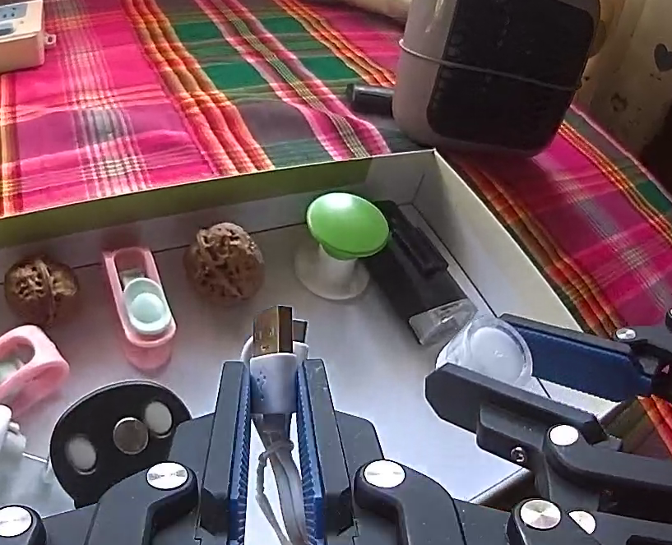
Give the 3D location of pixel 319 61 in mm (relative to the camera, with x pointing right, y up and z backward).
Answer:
(-9, 158, -357)

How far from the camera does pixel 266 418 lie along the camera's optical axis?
0.113m

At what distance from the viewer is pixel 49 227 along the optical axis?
0.165m

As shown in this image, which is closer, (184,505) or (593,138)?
(184,505)

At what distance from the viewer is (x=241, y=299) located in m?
0.186

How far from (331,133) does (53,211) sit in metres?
0.173

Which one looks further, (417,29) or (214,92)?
(214,92)

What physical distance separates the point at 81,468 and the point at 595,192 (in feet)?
1.144

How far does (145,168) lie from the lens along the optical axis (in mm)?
236

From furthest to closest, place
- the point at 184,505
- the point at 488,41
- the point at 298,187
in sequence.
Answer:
the point at 488,41, the point at 298,187, the point at 184,505

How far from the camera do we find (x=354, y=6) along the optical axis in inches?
17.32

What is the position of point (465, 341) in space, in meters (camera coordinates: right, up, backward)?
(0.040, -0.021, -0.149)

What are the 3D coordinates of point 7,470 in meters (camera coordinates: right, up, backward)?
(-0.096, -0.062, -0.121)

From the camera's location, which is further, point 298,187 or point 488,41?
point 488,41

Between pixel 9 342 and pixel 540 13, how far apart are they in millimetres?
291

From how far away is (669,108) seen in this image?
0.779 metres

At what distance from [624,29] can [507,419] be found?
2.774 feet

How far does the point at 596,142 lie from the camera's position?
1.262ft

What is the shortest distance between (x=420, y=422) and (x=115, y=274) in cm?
12.3

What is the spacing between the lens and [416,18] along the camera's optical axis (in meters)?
0.249

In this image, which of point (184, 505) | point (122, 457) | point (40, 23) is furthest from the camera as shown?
point (40, 23)

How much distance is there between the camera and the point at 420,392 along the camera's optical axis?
191mm

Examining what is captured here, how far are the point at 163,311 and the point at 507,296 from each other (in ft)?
0.475
